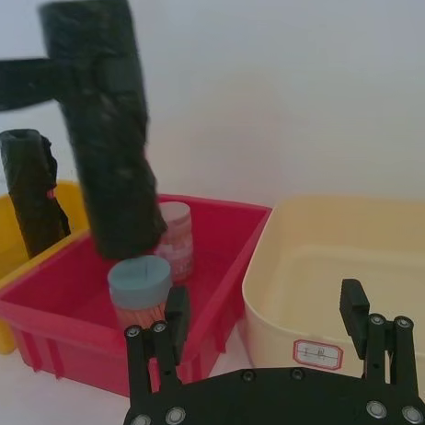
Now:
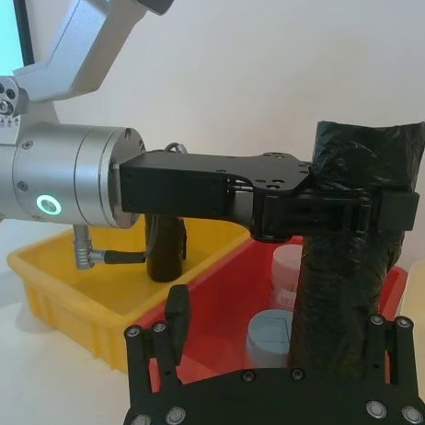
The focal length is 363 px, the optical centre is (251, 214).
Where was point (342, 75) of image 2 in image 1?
[191, 36]
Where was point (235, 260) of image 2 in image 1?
hidden
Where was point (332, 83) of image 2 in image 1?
[183, 44]
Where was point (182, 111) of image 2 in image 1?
hidden
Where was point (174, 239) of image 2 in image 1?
[47, 218]
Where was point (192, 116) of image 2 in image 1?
hidden
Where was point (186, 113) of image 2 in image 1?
hidden
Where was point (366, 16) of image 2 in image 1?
out of view
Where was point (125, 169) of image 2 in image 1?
out of view
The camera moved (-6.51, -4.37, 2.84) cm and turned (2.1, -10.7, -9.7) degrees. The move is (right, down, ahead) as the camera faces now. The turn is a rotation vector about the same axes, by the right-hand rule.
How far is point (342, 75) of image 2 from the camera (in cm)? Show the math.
In image 1: (191, 36)
Lens distortion: small
Corrected for the turn = (191, 36) rotated by (-2.1, 10.7, 9.7) degrees = (288, 51)
Parallax in x = 288 − 342 = -54 px
Pixels from centre = 288 − 251 = 37 px
Depth = (focal length × move right − pixels from centre × move ahead) / parallax = (363 × (-6.51) − 37 × 2.84) / (-54) = (-2363.13 − 105.08) / (-54) = -2468.21 / (-54) = 45.7 cm
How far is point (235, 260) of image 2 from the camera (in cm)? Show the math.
In image 1: hidden, so can't triangulate
Depth ≈ 40.0 cm
